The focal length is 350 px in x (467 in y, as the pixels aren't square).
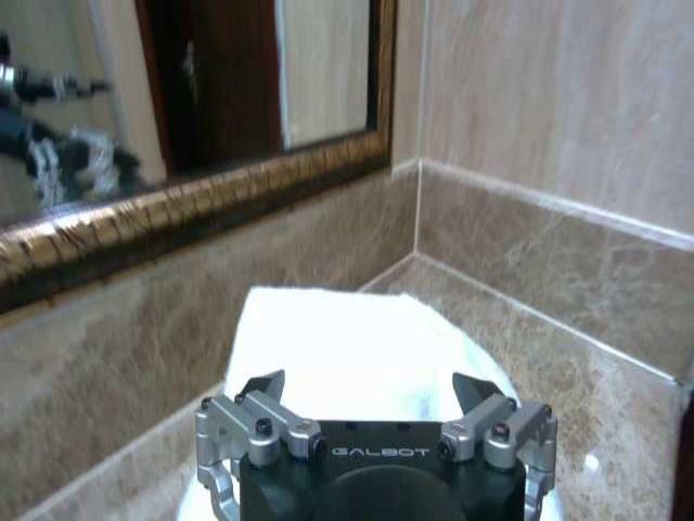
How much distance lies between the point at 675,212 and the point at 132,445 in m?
0.542

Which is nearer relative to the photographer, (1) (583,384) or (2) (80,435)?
(2) (80,435)

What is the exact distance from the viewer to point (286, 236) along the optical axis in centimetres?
37.9

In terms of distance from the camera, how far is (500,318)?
1.507 feet

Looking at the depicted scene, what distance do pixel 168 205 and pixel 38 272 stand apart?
8.6cm

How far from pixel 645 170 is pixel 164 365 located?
0.493 meters

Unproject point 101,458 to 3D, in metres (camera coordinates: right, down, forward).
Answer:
(-0.208, 0.121, 0.289)

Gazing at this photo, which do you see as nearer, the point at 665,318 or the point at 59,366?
the point at 59,366

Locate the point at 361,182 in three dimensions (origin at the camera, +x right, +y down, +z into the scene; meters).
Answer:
(0.011, -0.076, 0.450)

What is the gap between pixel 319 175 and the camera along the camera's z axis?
0.389 meters

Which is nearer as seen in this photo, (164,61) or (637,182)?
(637,182)

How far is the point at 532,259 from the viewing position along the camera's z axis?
17.81 inches

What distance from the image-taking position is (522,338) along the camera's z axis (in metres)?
0.434

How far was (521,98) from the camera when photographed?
43.3 centimetres

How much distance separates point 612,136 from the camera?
0.379 meters

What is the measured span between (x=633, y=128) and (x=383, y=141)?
266mm

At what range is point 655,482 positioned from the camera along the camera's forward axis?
0.991ft

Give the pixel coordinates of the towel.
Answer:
(347, 342)
